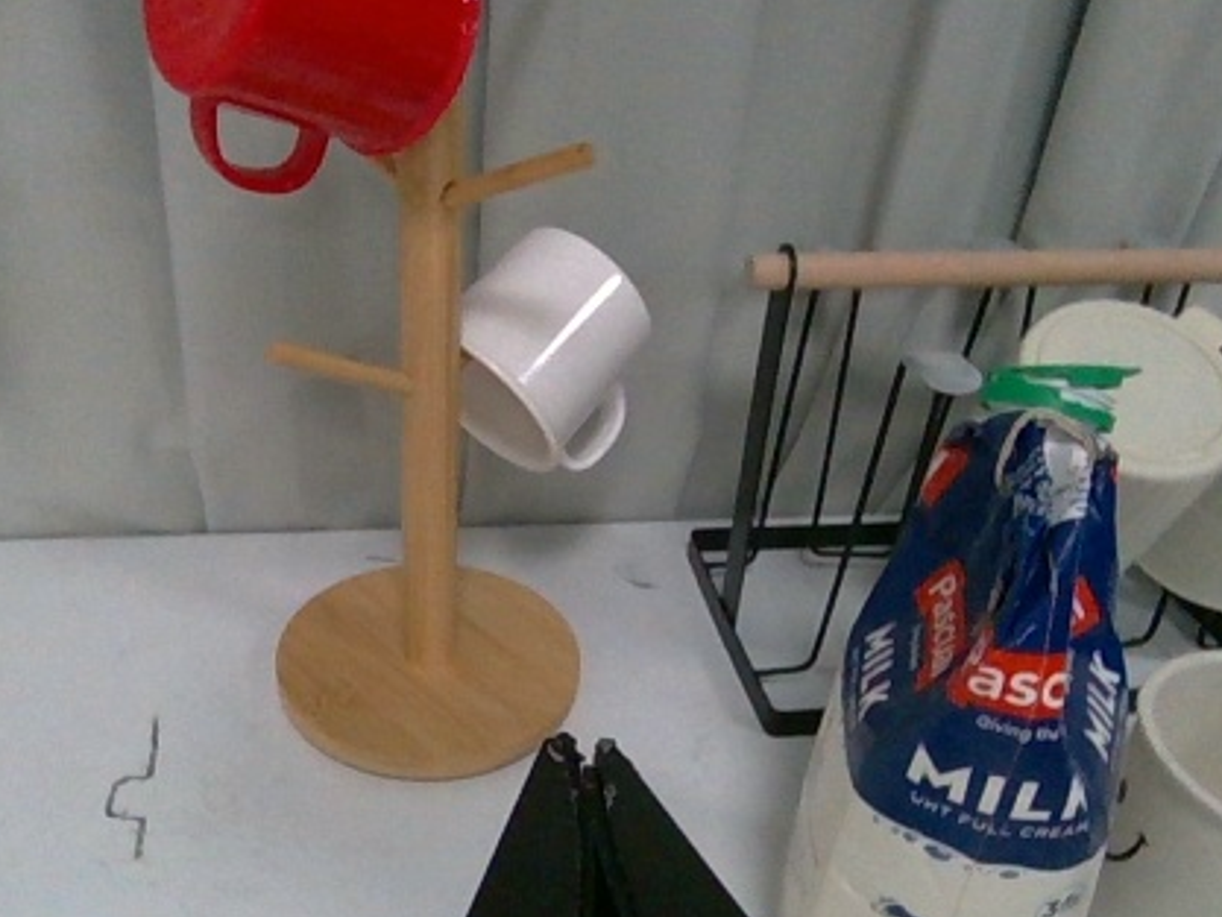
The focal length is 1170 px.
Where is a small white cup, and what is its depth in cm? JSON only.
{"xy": [558, 320], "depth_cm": 42.5}
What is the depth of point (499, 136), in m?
0.448
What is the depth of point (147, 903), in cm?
39.4
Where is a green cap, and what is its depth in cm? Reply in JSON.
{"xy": [1079, 394], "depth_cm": 27.0}
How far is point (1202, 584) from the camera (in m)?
0.440
